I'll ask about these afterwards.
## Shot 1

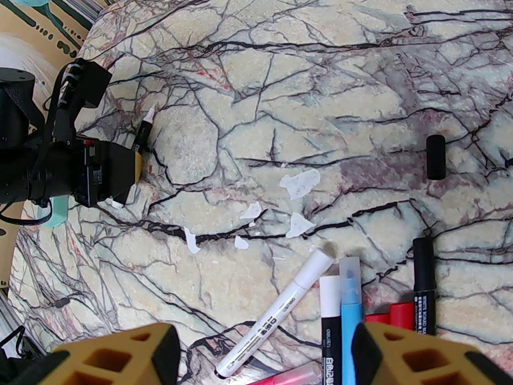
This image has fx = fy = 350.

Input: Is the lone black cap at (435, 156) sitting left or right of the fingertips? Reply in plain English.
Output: For alignment with the lone black cap at (435, 156), the direction of travel is right.
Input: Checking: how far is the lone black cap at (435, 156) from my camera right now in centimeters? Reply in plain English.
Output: From the look of it, the lone black cap at (435, 156) is 22.9 centimetres from the camera.
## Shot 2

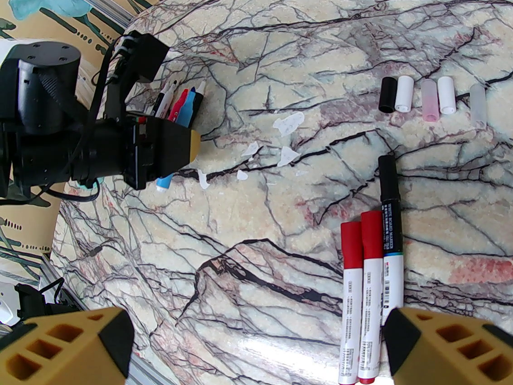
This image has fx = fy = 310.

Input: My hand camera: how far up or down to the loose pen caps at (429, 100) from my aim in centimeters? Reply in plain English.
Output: For the arm to point straight at the loose pen caps at (429, 100), its up/down shift in the gripper's own frame is 2.3 centimetres up.
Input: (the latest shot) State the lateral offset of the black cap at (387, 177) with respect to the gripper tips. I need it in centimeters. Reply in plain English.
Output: The horizontal offset in the image from the tool tip to the black cap at (387, 177) is 9.8 centimetres to the right.
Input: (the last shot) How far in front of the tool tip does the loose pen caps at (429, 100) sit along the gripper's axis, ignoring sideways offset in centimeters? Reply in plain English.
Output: Along the tool axis, the loose pen caps at (429, 100) sit beyond the tool tip by 16.9 centimetres.
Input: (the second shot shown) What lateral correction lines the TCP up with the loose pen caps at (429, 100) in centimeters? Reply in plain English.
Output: The arm's lateral step to align the jaws with the loose pen caps at (429, 100) is 14.2 centimetres to the right.
